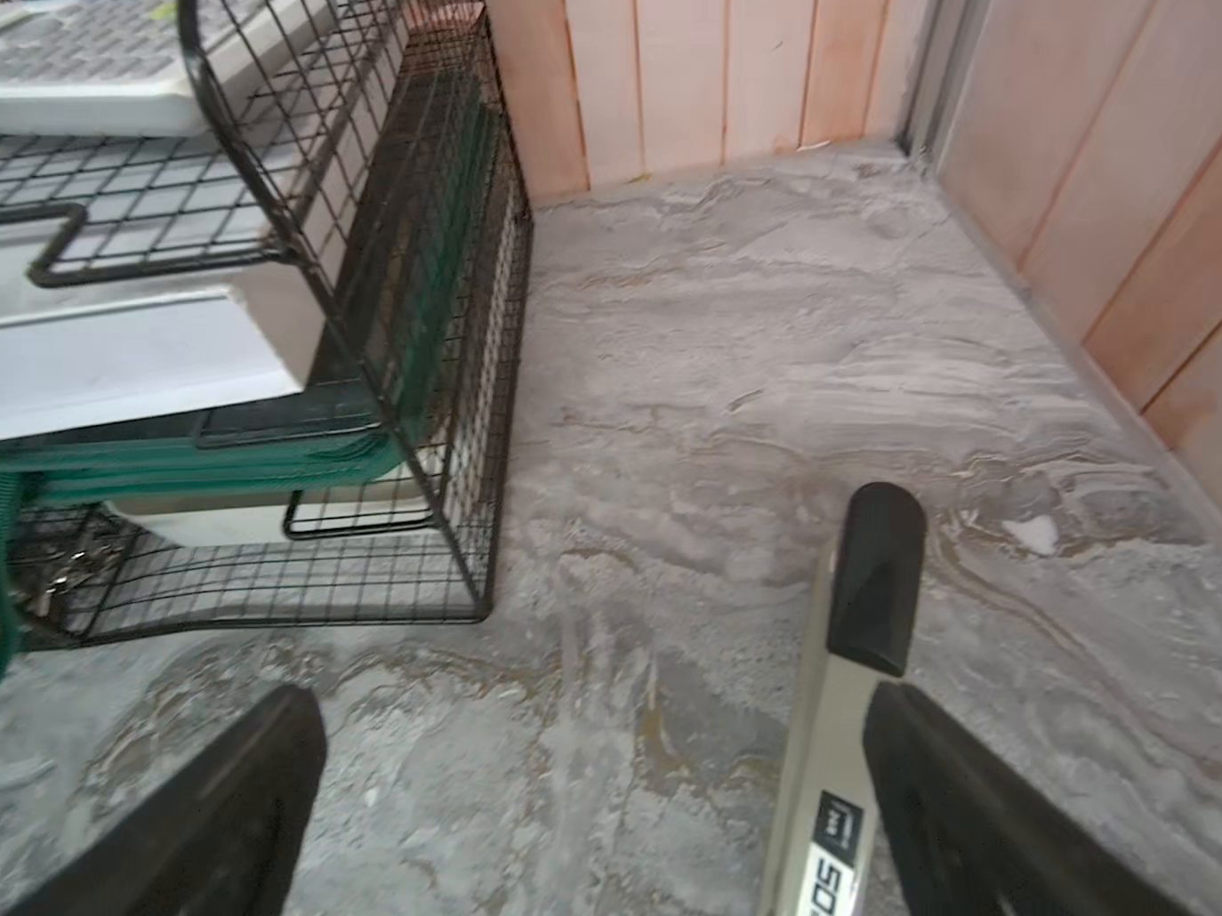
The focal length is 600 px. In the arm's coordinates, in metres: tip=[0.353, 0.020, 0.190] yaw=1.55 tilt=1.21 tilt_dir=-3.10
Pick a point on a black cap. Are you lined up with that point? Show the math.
Black cap: at (880, 575)
Where the gripper would land, going straight down: (676, 856)
Error right in the picture: about 0.083 m
Error up in the picture: about 0.069 m
Picture right, in the arm's axes = (cos(yaw), sin(yaw)) = (cos(1.55), sin(1.55)) = (0.021, 1.000)
Picture up, in the arm's axes = (-sin(yaw), cos(yaw)) = (-1.000, 0.021)
Move = error right * picture right + error up * picture up = 0.083 * (0.021, 1.000) + 0.069 * (-1.000, 0.021) = (-0.067, 0.084) m
Goal = tip + move = (0.353, 0.020) + (-0.067, 0.084) = (0.286, 0.104) m
Distance to move = sqrt((-0.067)^2 + 0.084^2) = 0.107 m
Lined up (within 0.02 m)? 0.107 >= 0.02, so no
